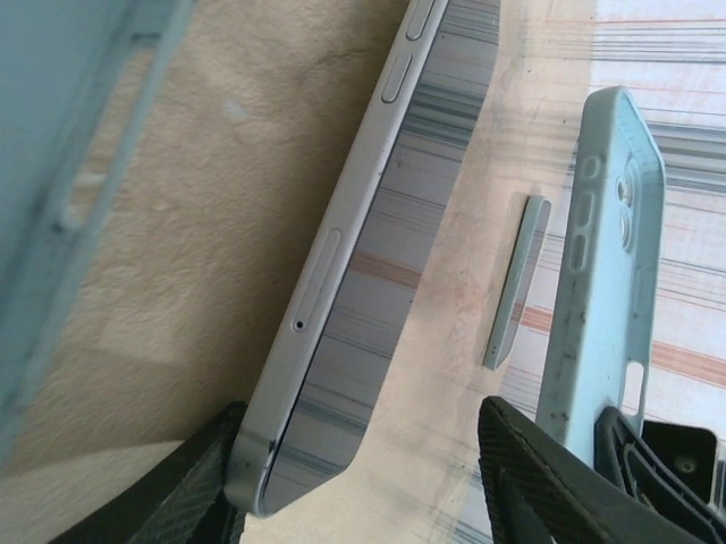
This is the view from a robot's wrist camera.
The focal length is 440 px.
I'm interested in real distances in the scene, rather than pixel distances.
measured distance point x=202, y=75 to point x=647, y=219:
18.5 centimeters
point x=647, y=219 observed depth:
18.3 centimeters
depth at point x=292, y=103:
8.5 centimeters
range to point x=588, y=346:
13.5 centimeters
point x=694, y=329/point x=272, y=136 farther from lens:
Point x=694, y=329
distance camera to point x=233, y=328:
8.7 centimeters
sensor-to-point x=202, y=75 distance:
6.6 centimeters
